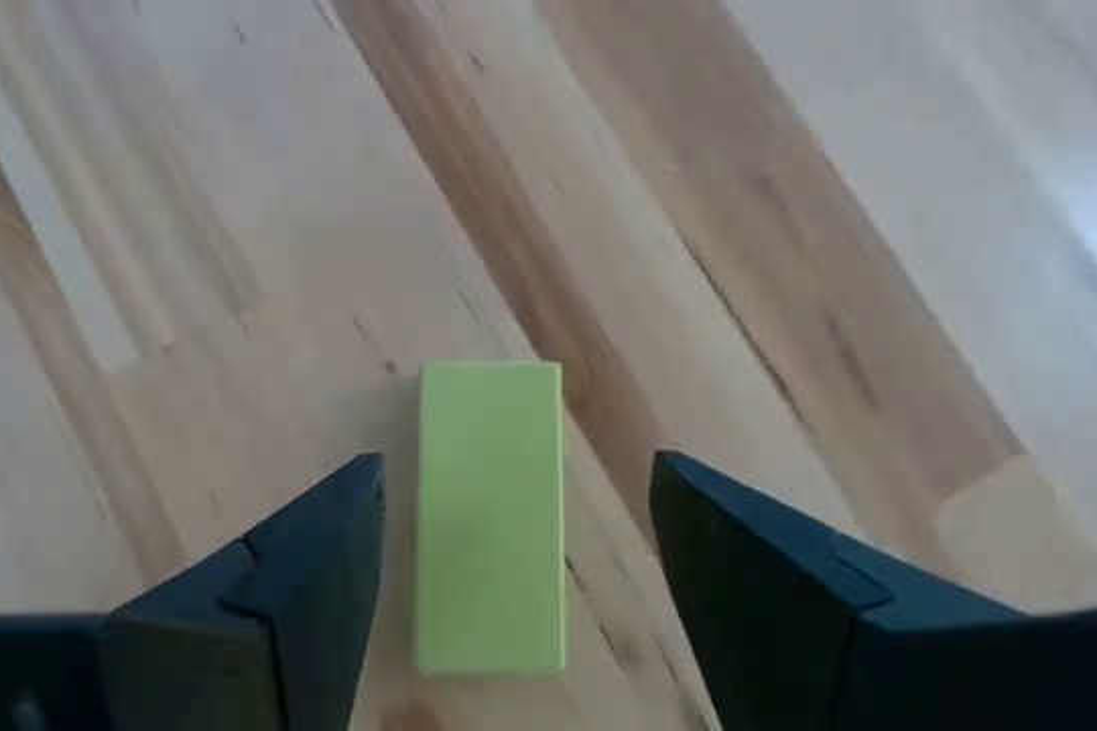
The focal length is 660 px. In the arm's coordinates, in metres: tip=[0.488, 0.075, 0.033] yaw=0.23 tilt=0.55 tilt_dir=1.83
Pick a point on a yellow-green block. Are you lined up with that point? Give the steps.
Yellow-green block: at (492, 514)
Going straight down, the gripper lands at: (519, 483)
Error right in the picture ≈ -0.005 m
Error up in the picture ≈ -0.006 m
Picture right, in the arm's axes = (cos(yaw), sin(yaw)) = (cos(0.23), sin(0.23)) = (0.974, 0.228)
Picture up, in the arm's axes = (-sin(yaw), cos(yaw)) = (-0.228, 0.974)
Move = error right * picture right + error up * picture up = -0.005 * (0.974, 0.228) + (-0.006) * (-0.228, 0.974) = (-0.004, -0.007) m
New position = tip + move = (0.488, 0.075) + (-0.004, -0.007) = (0.484, 0.068) m
Distance to move = sqrt((-0.004)^2 + (-0.007)^2) = 0.008 m
Lined up (within 0.02 m)? 0.008 < 0.02, so yes
